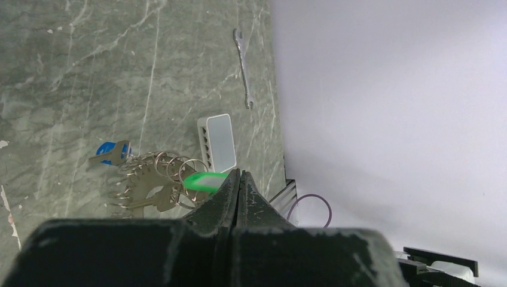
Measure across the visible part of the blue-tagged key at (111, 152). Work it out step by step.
Actual size ≈ 4.0 cm
Edges: (96, 152), (130, 152)
Apparent size = 130 - 96 = 34 px
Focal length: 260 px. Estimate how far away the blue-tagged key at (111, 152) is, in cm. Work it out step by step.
Distance from the camera = focal length × actual size / apparent size = 260 × 4.0 / 34 = 30.6 cm
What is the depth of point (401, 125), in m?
0.638
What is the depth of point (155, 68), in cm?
37.4
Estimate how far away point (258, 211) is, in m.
0.087
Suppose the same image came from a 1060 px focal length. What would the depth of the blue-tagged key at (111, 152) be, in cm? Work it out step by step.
Distance from the camera = focal length × actual size / apparent size = 1060 × 4.0 / 34 = 124.7 cm
